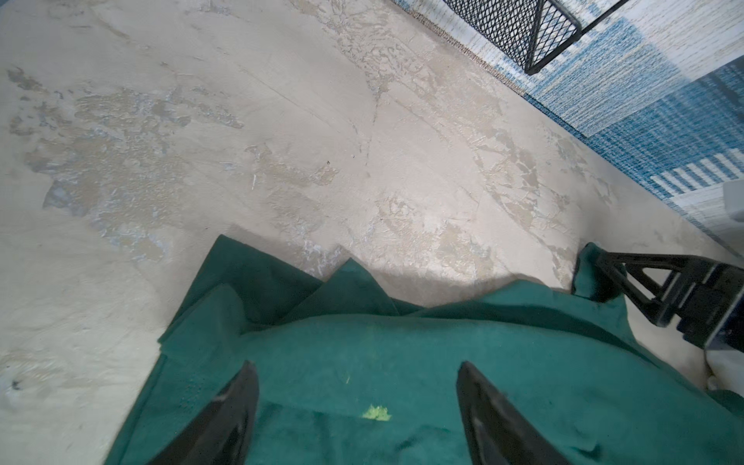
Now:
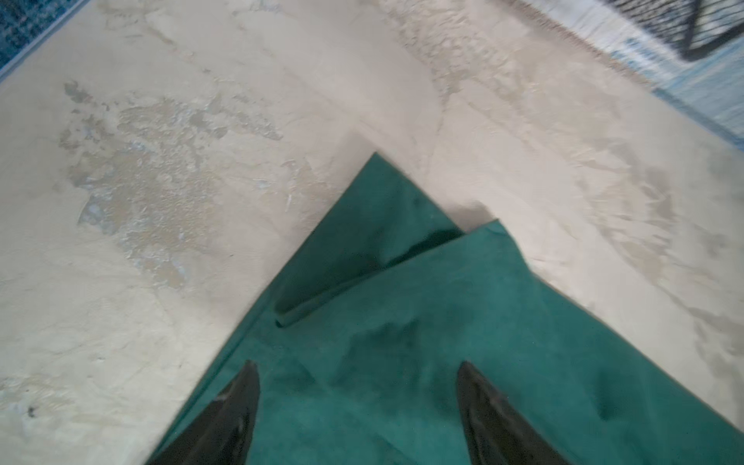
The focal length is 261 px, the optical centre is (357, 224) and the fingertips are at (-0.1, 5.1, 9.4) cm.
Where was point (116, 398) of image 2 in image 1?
[107, 361]
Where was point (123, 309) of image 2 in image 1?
[104, 282]
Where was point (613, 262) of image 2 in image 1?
[501, 217]
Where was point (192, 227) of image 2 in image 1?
[166, 205]
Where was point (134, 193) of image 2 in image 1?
[102, 177]
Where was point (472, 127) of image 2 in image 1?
[399, 119]
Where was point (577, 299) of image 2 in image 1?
[479, 245]
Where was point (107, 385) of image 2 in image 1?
[96, 351]
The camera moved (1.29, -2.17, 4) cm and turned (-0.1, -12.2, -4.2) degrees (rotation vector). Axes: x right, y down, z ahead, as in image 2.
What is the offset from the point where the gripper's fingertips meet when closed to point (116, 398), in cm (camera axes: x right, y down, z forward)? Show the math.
Same point in image 1: (107, 361)
Lens distortion: small
Corrected for the turn = (107, 361) rotated by (0.1, 12.2, 4.2) degrees = (189, 325)
Parallax in x = 189 − 116 = 73 px
Pixels from centre = 189 − 357 = -168 px
Depth = (focal length × move right − pixels from centre × move ahead) ÷ parallax = (261 × 1.29 − (-168) × 4) ÷ 73 = (336.69 − (-672)) ÷ 73 = 1008.69 ÷ 73 = 13.8 cm
Right of the camera ≈ -12.8 cm
Down from the camera ≈ 8.7 cm
From the fingertips = (right, down, depth) − fingertips = (-12.8, 8.7, 13.8) − (-0.1, 5.1, 9.4) = (-12.7, 3.6, 4.4) cm
Would closing now pinch that exact spot? no
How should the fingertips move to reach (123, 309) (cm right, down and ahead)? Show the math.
Same point in image 1: (104, 282)
Lens distortion: small
Corrected for the turn = (104, 282) rotated by (0.1, 12.2, 4.2) degrees = (192, 259)
Parallax in x = 192 − 123 = 69 px
Pixels from centre = 192 − 357 = -165 px
Depth = (focal length × move right − pixels from centre × move ahead) ÷ parallax = (261 × 1.29 − (-165) × 4) ÷ 69 = (336.69 − (-660)) ÷ 69 = 996.69 ÷ 69 = 14.4 cm
Right of the camera ≈ -12.9 cm
Down from the camera ≈ 4.4 cm
From the fingertips = (right, down, depth) − fingertips = (-12.9, 4.4, 14.4) − (-0.1, 5.1, 9.4) = (-12.8, -0.7, 5.0) cm
Would closing now pinch that exact spot? no
